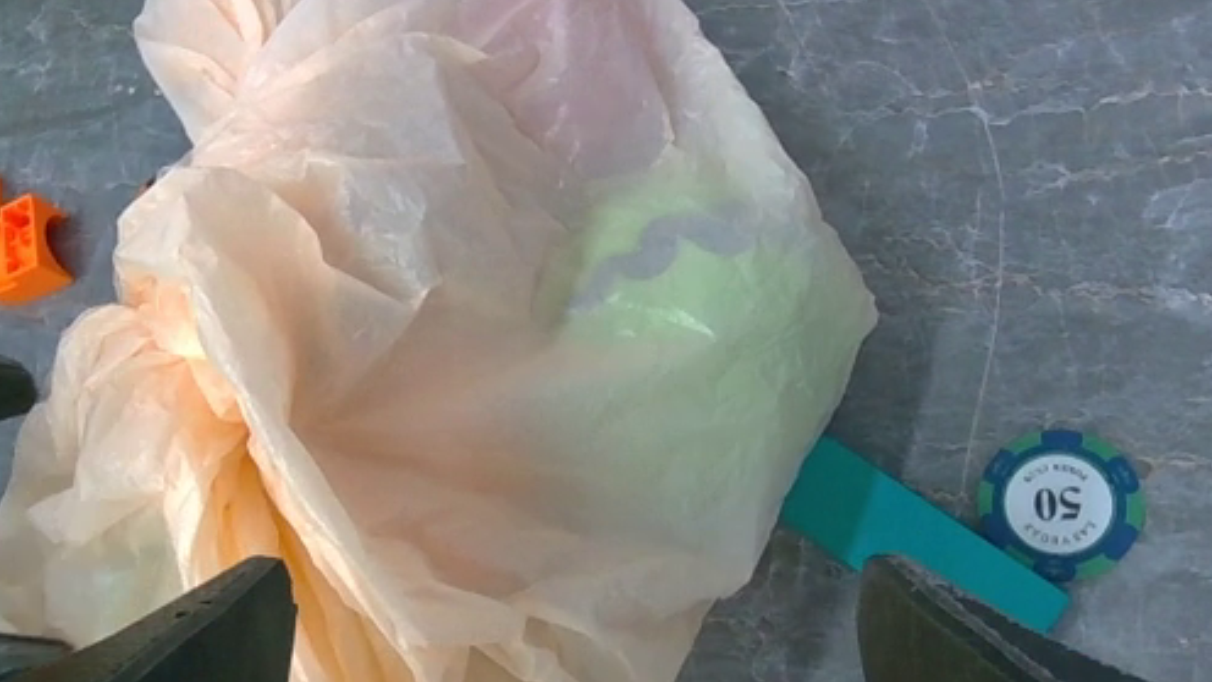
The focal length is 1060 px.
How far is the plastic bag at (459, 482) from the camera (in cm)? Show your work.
Physical size ≈ 14.1 cm
Opposite edges: (111, 305), (708, 608)
Apparent size = √((708 − 111)² + (608 − 305)²) = 669 px
Distance from the camera = focal length × physical size ÷ apparent size = 1060 × 14.1 ÷ 669 = 22.3 cm
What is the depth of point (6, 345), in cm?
40.9
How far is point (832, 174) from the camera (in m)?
0.317
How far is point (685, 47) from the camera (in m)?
0.269
